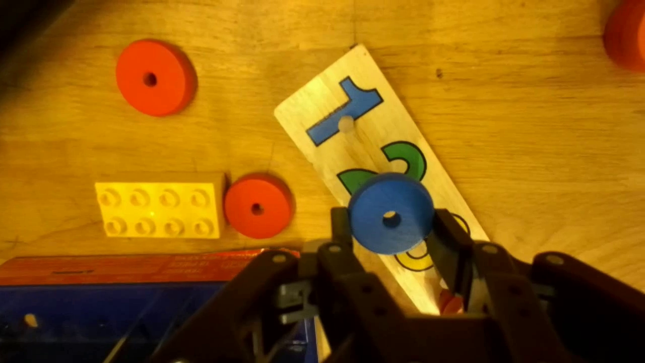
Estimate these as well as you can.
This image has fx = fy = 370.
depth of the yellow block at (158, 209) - 191 millimetres
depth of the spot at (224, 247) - 216 millimetres
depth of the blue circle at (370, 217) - 156 millimetres
